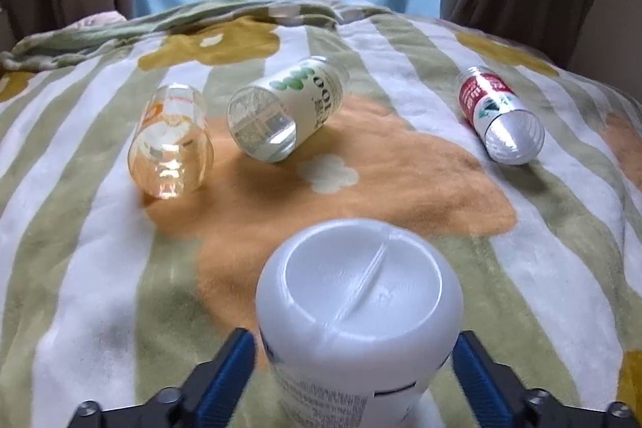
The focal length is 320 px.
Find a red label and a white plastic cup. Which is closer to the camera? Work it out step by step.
Red label: pixel (485, 91), depth ≈ 25.5 cm
White plastic cup: pixel (360, 317), depth ≈ 7.4 cm
Comparison: 7.4 < 25.5
Answer: white plastic cup
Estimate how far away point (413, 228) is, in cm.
18.7
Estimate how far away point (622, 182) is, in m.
0.28
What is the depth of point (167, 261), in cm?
14.8
